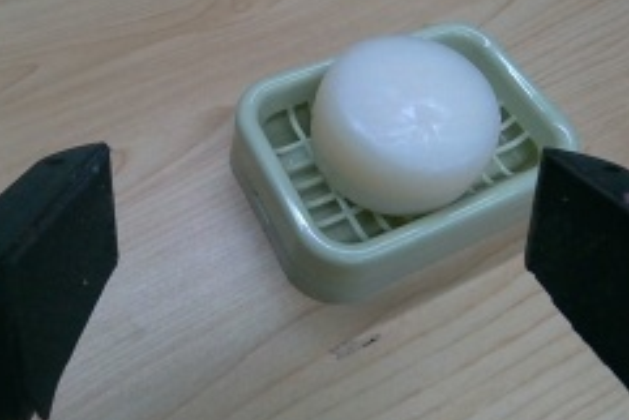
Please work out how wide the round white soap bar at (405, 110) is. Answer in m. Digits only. 0.066
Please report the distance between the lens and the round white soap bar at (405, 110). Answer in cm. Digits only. 19.4
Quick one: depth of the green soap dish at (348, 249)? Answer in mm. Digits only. 187
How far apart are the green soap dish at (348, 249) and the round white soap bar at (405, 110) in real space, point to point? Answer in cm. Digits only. 5.1
